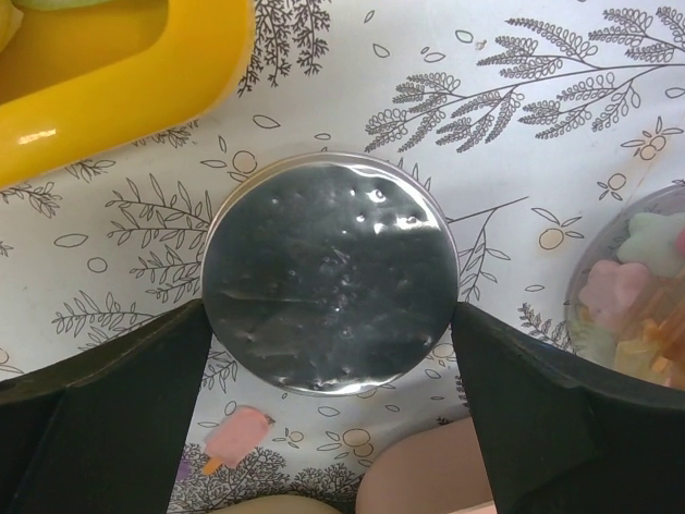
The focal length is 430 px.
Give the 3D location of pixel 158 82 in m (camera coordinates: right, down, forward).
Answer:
(-0.030, -0.028, 0.068)

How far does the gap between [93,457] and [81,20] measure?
0.112 meters

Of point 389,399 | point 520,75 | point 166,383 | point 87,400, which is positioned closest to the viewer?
point 87,400

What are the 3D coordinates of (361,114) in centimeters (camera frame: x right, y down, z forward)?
(0.6, -4.4, 13.1)

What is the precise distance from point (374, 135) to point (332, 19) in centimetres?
3.5

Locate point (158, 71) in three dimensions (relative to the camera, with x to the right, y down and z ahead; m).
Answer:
(-0.029, -0.030, 0.067)

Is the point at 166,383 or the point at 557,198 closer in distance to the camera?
the point at 166,383

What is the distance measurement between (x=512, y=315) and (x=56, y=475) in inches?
5.66

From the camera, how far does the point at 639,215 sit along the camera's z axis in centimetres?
14.3

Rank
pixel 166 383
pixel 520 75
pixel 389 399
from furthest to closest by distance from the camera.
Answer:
pixel 389 399 → pixel 520 75 → pixel 166 383

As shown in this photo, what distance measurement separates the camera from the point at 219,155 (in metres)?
0.133

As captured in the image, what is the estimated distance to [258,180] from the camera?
122 mm

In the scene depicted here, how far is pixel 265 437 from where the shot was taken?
17.1cm

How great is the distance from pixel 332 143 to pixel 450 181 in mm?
40

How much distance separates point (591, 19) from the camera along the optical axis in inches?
4.96

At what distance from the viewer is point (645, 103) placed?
0.444 ft

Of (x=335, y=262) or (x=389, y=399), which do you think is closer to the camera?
(x=335, y=262)

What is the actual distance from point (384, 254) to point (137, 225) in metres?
0.081

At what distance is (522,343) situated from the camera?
0.103m

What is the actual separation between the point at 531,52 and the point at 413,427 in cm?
14.2

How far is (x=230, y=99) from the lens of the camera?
0.127m

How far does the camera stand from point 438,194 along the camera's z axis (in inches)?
5.57

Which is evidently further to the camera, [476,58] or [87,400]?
[476,58]
